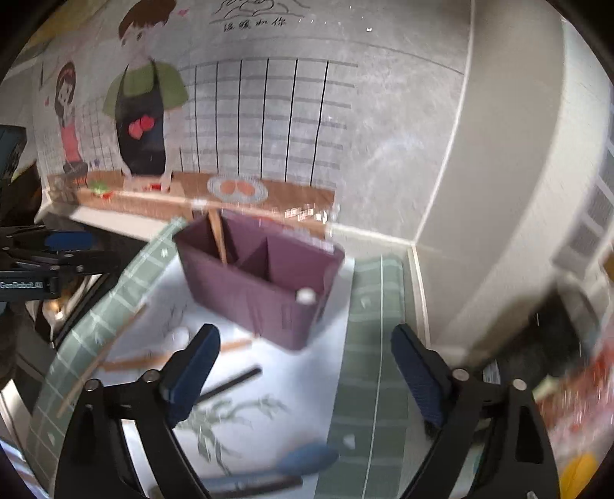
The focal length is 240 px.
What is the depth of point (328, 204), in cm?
36.5
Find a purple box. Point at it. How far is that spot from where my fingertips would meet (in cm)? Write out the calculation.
Where the fingertips would meet: at (308, 326), depth ≈ 12.9 cm
Purple box: at (271, 264), depth ≈ 29.5 cm
Forward = object depth - fingertip depth = 29.5 - 12.9 = 16.6 cm
Right of the fingertips ≈ -4.4 cm
Down from the fingertips ≈ -3.2 cm
Straight-line distance = sqrt(forward^2 + right^2 + down^2) = sqrt(16.6^2 + (-4.4)^2 + (-3.2)^2) = 17.5 cm
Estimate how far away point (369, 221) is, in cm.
36.8
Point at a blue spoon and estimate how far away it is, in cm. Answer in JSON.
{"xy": [312, 458], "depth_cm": 17.8}
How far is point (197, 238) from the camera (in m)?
0.280
